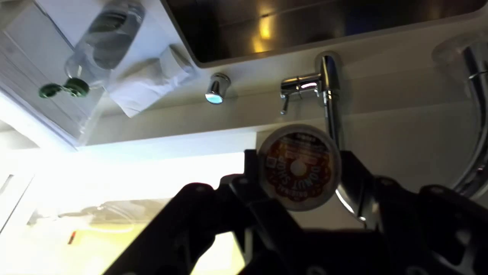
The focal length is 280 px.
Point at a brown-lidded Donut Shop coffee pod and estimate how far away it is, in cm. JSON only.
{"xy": [299, 151], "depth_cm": 16.0}
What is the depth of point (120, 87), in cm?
61.8
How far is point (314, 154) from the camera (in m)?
0.16
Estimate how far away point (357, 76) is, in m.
0.62
